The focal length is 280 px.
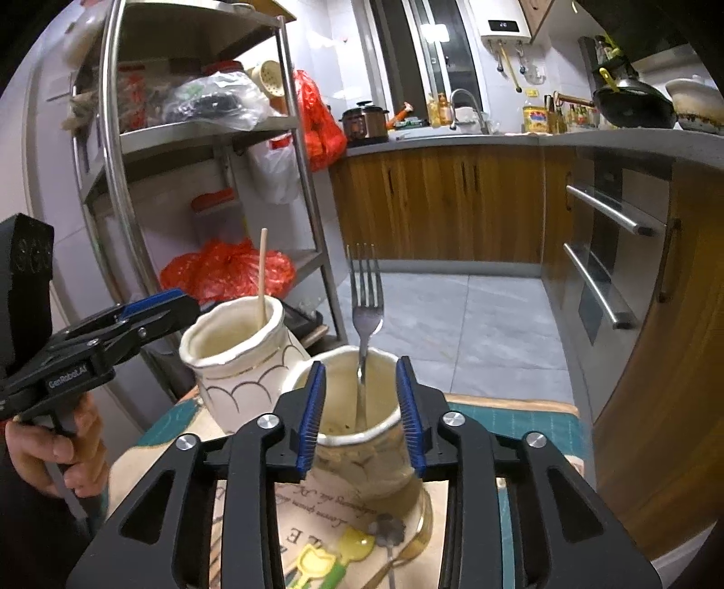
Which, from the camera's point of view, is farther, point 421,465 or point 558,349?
point 558,349

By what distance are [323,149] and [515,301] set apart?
47.96 inches

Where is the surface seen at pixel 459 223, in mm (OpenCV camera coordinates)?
(532, -416, 1417)

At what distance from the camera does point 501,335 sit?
41.92 inches

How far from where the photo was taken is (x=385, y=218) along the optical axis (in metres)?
1.570

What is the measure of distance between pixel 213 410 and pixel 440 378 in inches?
35.09

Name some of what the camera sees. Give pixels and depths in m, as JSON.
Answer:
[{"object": "metal fork", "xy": [365, 313], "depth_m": 0.178}]

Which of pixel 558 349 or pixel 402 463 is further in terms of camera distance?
pixel 558 349

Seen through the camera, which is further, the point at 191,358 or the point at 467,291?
the point at 467,291

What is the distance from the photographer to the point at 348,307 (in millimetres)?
1479

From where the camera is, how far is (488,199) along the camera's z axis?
128.5 centimetres

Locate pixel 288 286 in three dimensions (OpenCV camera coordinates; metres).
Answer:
(-0.185, -0.035, 0.681)

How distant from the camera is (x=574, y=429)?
0.576 feet

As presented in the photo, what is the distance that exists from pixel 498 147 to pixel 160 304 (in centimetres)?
148.5

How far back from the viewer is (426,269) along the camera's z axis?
5.390ft

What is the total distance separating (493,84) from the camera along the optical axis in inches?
51.53

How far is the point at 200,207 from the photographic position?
723 millimetres

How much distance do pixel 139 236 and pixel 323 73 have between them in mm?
1756
